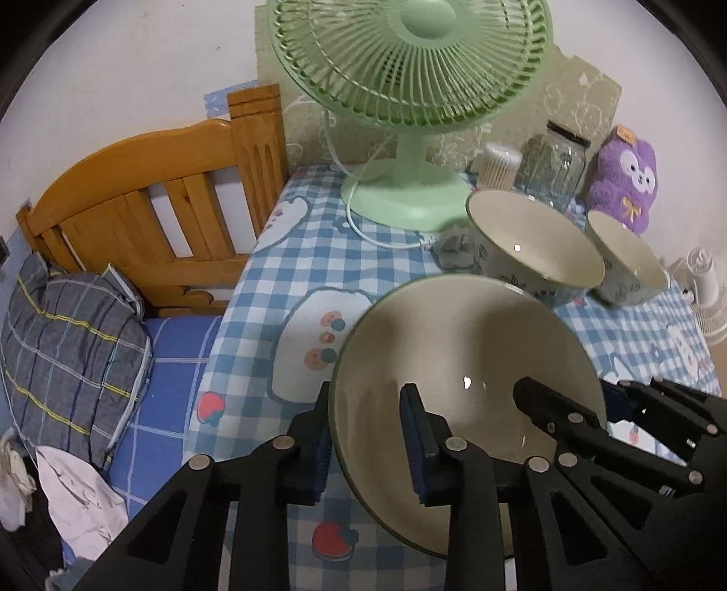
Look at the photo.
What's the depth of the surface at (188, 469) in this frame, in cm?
Approximately 5.7 cm.
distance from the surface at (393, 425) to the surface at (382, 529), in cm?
Looks like 6.7 cm.
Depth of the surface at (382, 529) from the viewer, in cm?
Close to 12.0 cm.
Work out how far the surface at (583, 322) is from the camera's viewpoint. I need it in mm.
Around 213 mm.
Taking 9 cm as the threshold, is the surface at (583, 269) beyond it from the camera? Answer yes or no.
yes
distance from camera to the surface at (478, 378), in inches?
The depth is 5.7 in.
